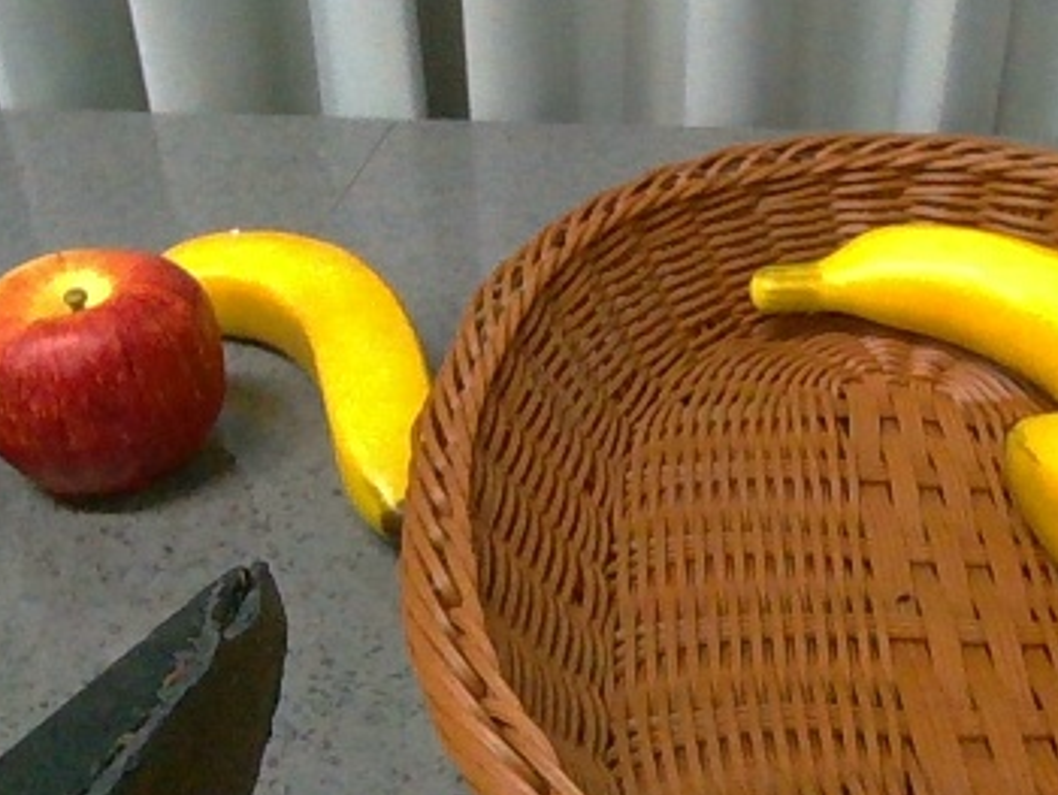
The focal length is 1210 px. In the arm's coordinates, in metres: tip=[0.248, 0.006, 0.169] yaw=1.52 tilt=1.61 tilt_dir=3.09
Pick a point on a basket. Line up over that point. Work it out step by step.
Basket: at (766, 681)
Spot straight below the gripper: below the image
Gap right in the image ≈ 0.018 m
Gap up in the image ≈ 0.132 m
Image right, in the arm's axes = (cos(yaw), sin(yaw)) = (cos(1.52), sin(1.52)) = (0.051, 0.999)
Image up, in the arm's axes = (-sin(yaw), cos(yaw)) = (-0.999, 0.051)
Move = gap right × image right + gap up × image up = 0.018 × (0.051, 0.999) + 0.132 × (-0.999, 0.051) = (-0.131, 0.025) m
New position = tip + move = (0.248, 0.006) + (-0.131, 0.025) = (0.117, 0.031) m
Length of the move = √((-0.131)² + 0.025²) = 0.133 m
Lined up to begin with (within 0.02 m)? 0.133 ≥ 0.02, so no
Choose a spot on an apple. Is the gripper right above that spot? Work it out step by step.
Apple: at (86, 349)
Spot straight below the gripper: below the image
Gap right in the image ≈ -0.161 m
Gap up in the image ≈ 0.206 m
Image right, in the arm's axes = (cos(yaw), sin(yaw)) = (cos(1.52), sin(1.52)) = (0.051, 0.999)
Image up, in the arm's axes = (-sin(yaw), cos(yaw)) = (-0.999, 0.051)
Move = gap right × image right + gap up × image up = -0.161 × (0.051, 0.999) + 0.206 × (-0.999, 0.051) = (-0.214, -0.150) m
New position = tip + move = (0.248, 0.006) + (-0.214, -0.150) = (0.034, -0.144) m
Length of the move = √((-0.214)² + (-0.150)²) = 0.261 m
Lined up (within 0.02 m)? 0.261 ≥ 0.02, so no
